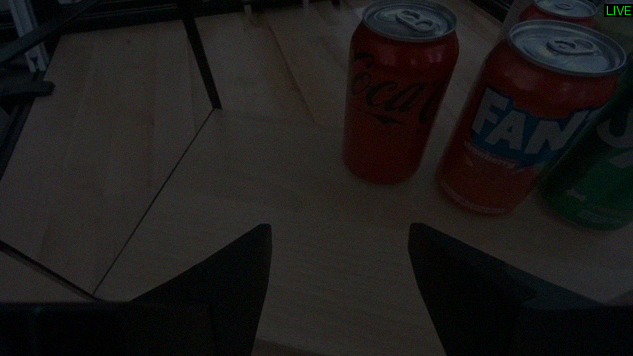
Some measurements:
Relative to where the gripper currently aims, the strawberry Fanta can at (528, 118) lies 10.2 cm right and 2.8 cm up.
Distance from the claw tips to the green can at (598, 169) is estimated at 19.2 cm.
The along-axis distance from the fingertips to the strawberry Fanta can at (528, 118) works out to 7.3 cm.
